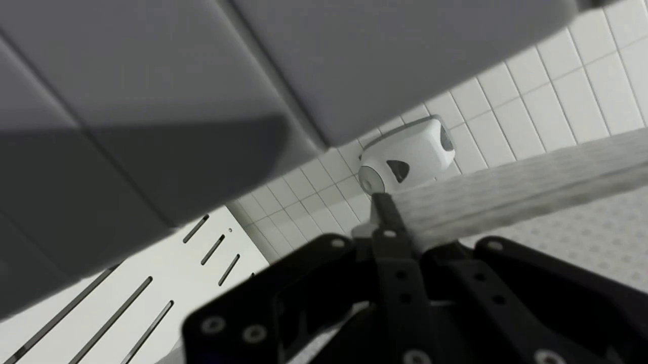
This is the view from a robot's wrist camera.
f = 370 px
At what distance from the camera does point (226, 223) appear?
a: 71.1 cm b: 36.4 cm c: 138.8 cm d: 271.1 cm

c

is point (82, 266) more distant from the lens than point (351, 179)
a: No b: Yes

a

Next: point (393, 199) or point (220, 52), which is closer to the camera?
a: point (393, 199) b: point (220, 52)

b

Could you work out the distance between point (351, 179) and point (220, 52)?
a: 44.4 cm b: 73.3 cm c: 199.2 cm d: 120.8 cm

d

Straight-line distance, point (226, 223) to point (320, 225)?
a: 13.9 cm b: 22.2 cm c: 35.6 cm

c

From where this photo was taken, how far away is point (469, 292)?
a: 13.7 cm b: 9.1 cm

b

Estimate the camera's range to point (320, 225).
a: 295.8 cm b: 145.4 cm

b

